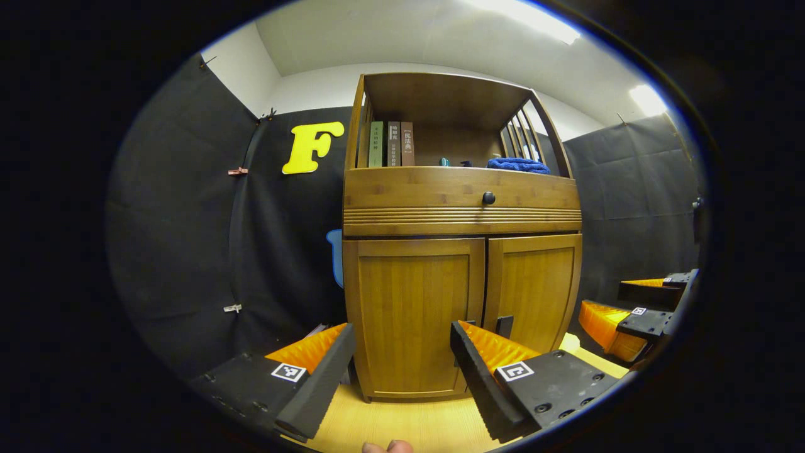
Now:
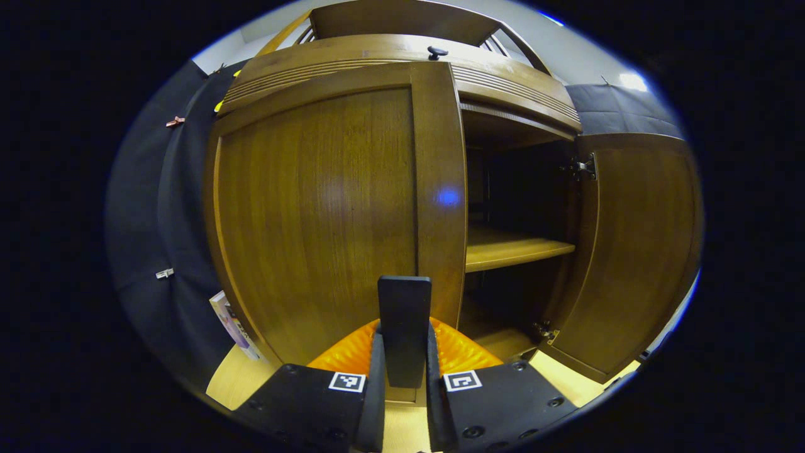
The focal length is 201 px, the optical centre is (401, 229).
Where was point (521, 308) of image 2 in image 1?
hidden
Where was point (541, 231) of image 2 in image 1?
hidden
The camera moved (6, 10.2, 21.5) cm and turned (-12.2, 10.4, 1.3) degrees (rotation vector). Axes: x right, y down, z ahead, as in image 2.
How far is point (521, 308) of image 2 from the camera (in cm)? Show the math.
Match in image 1: hidden, so can't triangulate
Estimated depth ≈ 40.4 cm
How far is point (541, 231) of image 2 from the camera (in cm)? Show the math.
Match in image 1: hidden, so can't triangulate
Estimated depth ≈ 33.9 cm
